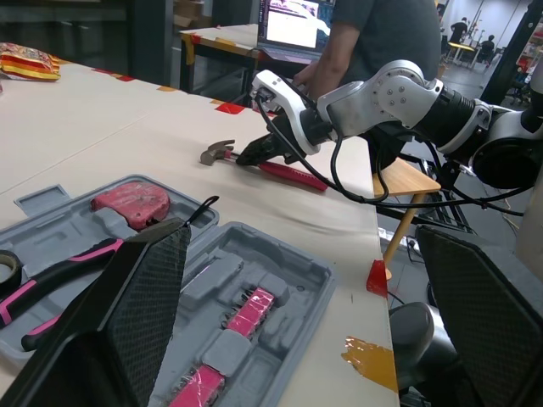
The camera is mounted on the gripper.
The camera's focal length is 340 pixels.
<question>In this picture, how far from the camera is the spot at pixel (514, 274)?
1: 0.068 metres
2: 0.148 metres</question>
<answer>1: 0.068 metres</answer>
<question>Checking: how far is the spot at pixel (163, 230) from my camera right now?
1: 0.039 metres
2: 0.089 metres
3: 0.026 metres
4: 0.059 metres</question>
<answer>2: 0.089 metres</answer>
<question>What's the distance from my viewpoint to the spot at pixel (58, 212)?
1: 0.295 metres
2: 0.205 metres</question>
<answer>1: 0.295 metres</answer>
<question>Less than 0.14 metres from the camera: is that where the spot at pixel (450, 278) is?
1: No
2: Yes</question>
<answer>2: Yes</answer>
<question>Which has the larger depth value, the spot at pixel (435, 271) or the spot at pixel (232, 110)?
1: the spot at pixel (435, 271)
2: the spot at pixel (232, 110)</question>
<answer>2: the spot at pixel (232, 110)</answer>
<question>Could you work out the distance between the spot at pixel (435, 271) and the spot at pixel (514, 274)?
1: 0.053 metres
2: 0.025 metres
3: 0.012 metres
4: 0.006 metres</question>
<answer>2: 0.025 metres</answer>
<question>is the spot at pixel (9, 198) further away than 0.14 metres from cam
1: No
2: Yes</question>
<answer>2: Yes</answer>
